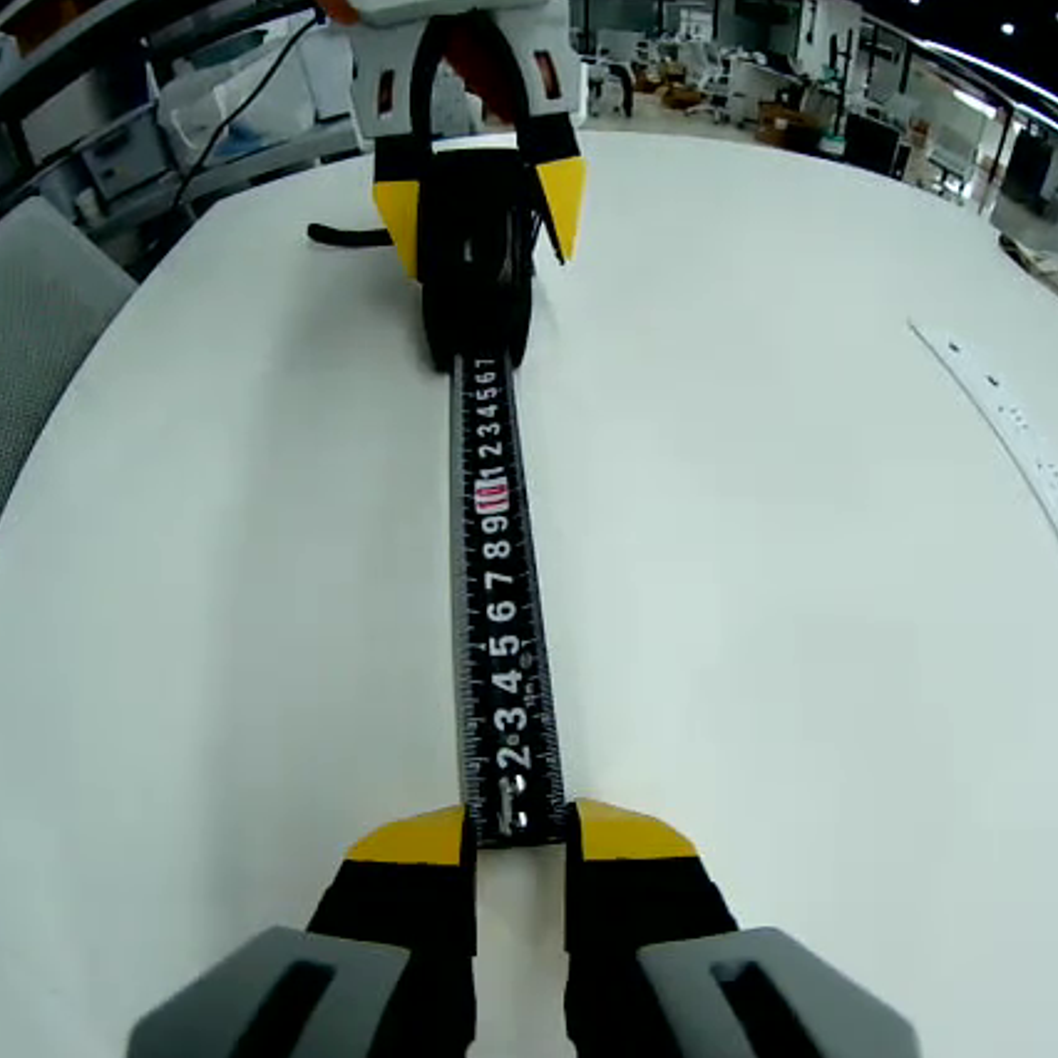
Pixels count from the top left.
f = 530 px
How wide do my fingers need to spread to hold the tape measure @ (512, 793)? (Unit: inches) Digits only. 0.9
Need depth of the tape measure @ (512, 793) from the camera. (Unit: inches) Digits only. 4.5
